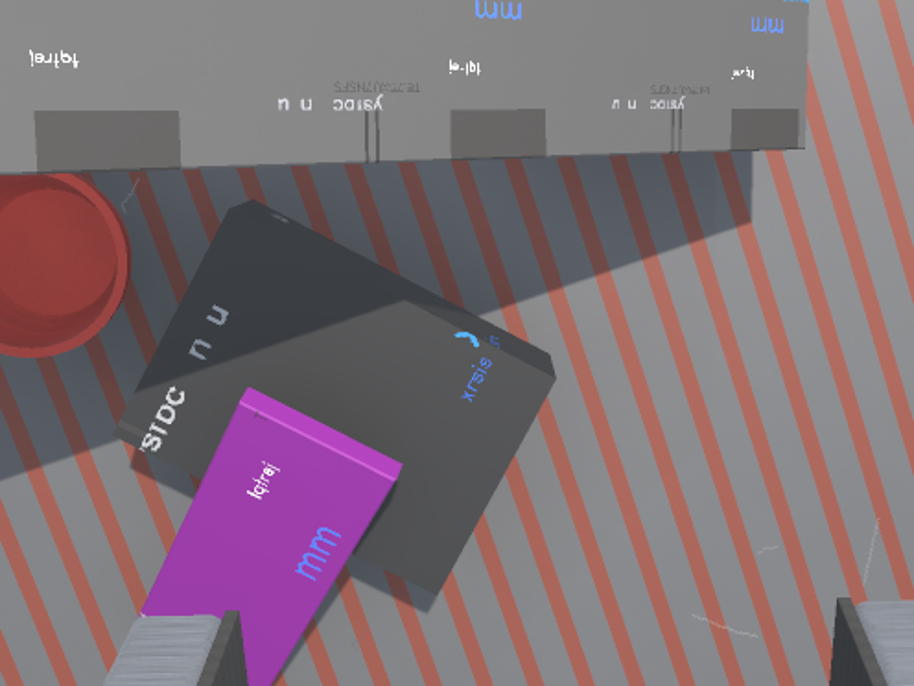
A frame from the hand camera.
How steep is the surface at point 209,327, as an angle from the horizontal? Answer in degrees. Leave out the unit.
0

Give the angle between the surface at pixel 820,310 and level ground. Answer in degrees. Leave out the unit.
0

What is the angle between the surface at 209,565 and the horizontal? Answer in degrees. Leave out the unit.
27

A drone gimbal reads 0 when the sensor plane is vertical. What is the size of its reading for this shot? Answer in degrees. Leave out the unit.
78

